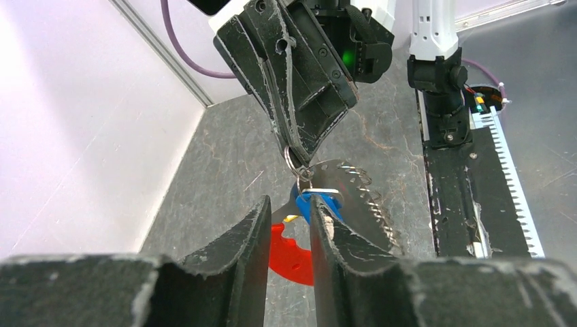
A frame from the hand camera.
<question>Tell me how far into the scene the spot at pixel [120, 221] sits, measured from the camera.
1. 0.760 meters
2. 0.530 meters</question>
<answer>1. 0.760 meters</answer>
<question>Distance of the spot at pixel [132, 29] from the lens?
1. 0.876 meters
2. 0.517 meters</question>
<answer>1. 0.876 meters</answer>
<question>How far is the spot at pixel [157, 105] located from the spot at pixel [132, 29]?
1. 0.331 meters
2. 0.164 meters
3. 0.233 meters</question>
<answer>3. 0.233 meters</answer>
